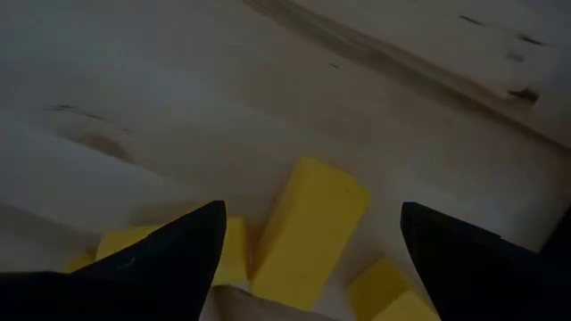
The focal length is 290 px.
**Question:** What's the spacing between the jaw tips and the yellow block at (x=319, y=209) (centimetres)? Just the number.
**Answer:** 0.5

